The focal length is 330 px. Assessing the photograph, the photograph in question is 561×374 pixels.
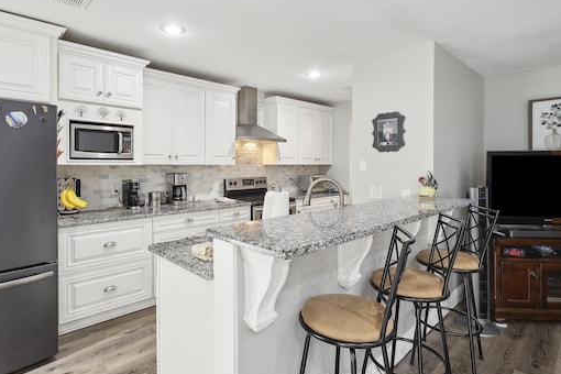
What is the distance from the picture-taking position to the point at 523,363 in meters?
2.41

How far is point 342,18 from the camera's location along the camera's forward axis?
2339 millimetres

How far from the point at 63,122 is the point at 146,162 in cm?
84

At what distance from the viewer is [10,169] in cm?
196

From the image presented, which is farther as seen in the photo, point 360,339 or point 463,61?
point 463,61

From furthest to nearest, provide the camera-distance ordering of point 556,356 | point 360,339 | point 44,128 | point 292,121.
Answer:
point 292,121
point 556,356
point 44,128
point 360,339

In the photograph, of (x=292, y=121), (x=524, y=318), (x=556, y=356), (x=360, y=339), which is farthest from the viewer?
(x=292, y=121)

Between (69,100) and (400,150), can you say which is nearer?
(69,100)

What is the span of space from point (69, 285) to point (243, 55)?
98.3 inches

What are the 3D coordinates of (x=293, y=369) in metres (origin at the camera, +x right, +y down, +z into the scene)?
(0.05, 0.84, 1.59)

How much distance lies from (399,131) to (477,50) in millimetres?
1034

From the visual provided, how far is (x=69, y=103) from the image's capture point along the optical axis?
259cm

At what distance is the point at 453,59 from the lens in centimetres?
326

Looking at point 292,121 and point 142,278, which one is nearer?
point 142,278

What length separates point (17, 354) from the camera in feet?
6.72

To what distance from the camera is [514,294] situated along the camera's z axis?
3021 millimetres

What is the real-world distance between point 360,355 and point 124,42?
2.97 metres

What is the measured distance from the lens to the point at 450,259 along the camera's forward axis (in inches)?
72.2

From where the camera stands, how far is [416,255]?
248 centimetres

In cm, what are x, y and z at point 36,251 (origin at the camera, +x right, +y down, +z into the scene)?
(-163, 43, 212)

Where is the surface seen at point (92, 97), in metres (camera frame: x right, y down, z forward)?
(-1.62, -0.77, 2.70)

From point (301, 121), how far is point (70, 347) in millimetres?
3880

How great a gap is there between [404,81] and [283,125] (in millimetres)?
1996
